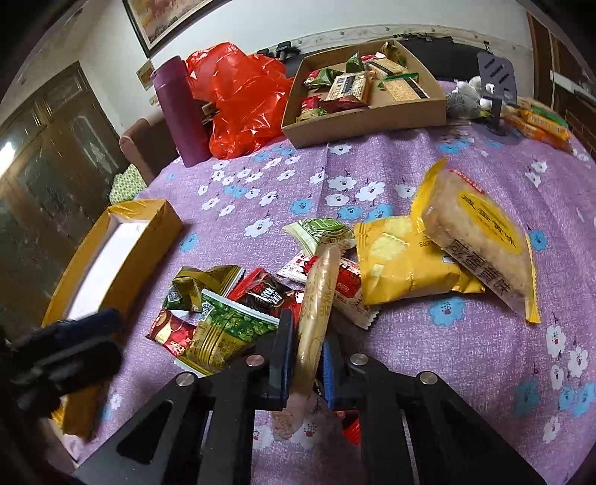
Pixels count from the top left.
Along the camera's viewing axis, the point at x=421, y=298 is 5.0 inches out.
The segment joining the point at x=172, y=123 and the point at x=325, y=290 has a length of 16.5 inches.
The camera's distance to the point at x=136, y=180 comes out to 56.7 inches.
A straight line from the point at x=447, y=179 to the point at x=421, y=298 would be 3.0 inches long.
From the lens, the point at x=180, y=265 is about 8.5 inches away.
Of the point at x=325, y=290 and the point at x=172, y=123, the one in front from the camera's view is the point at x=325, y=290.
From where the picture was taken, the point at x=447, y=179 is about 4.5 inches away.
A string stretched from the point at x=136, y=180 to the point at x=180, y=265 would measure 73.0 inches.
